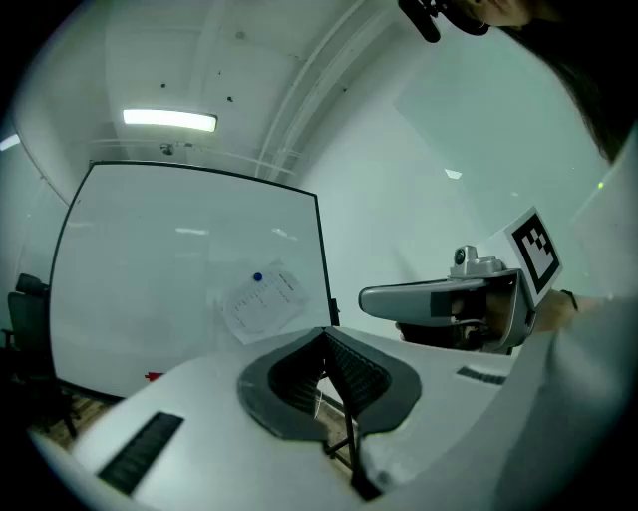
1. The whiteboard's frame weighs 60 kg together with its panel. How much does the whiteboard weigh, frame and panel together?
60 kg
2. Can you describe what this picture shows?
A fisheye view from a gripper shows a large whiteboard with a paper held up by a blue magnet, a ceiling light above, and part of a person beside a device with a black-and-white square marker.
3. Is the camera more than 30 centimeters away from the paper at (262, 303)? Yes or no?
Yes
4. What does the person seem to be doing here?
Operating a hand-held gripper near a whiteboard
